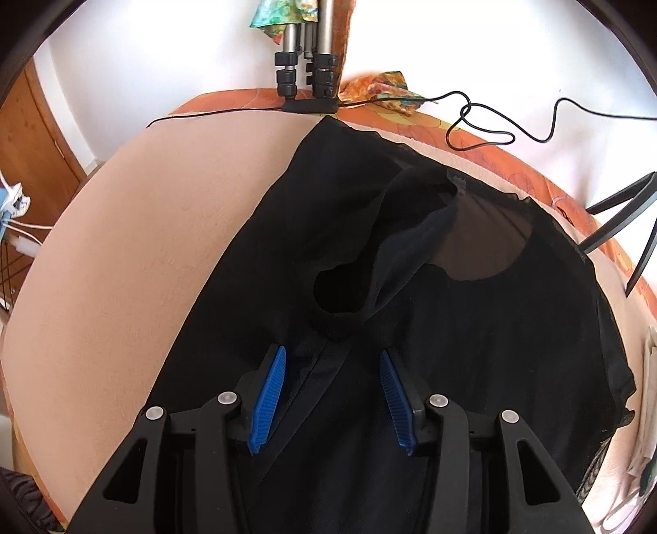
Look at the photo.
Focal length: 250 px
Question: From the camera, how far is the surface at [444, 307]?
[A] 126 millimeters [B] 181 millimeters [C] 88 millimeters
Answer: A

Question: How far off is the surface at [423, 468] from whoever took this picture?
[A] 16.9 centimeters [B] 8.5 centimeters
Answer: B

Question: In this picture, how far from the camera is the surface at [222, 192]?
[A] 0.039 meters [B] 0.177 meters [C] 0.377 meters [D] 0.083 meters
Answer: B

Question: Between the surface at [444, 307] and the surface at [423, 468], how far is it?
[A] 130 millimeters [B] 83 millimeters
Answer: B

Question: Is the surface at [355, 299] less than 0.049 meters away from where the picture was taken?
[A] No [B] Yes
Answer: A

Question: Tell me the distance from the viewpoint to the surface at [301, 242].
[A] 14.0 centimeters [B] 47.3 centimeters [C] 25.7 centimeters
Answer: A

